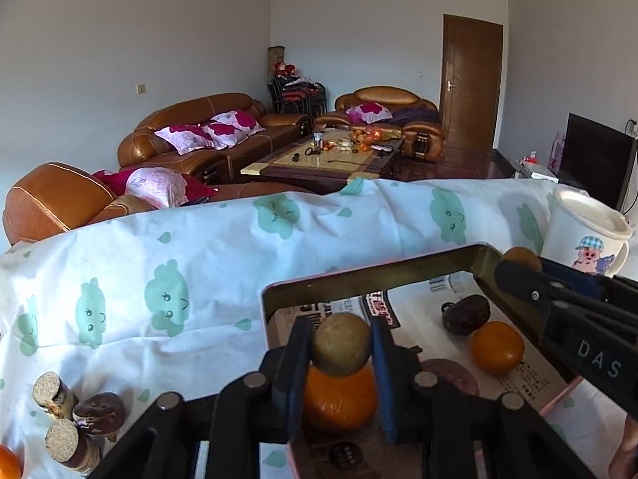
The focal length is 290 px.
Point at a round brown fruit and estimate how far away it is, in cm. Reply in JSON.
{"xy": [340, 344], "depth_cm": 10.2}
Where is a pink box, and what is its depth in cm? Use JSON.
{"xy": [376, 269], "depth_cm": 21.6}
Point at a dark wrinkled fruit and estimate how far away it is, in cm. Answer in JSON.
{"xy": [466, 314], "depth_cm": 19.0}
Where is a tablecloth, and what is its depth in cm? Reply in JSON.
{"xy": [169, 260], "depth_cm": 22.2}
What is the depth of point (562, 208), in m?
0.209
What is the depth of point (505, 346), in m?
0.163
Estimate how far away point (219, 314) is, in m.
0.222
